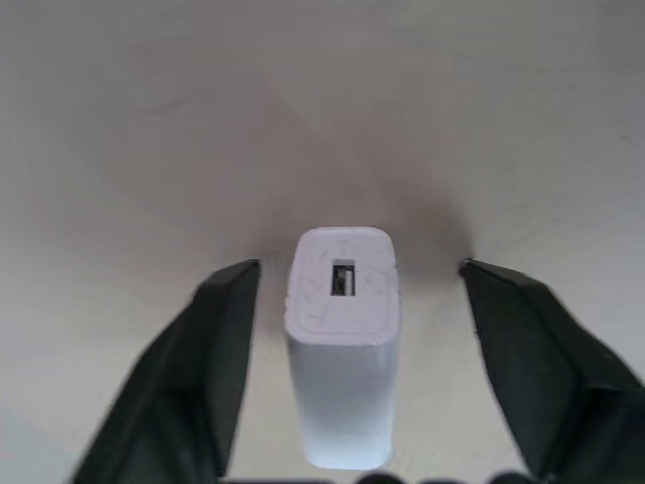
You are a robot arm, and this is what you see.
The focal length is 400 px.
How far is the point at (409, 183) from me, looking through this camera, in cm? Close to 9.4 cm.
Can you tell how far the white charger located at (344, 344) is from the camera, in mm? 78 mm.
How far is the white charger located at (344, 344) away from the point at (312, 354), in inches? About 0.3 in, straight-line.
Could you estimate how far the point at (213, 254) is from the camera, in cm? Close to 10.9 cm.
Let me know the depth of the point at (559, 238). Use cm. Somewhere near 10.0 cm.
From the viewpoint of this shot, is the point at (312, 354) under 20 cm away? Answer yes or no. Yes
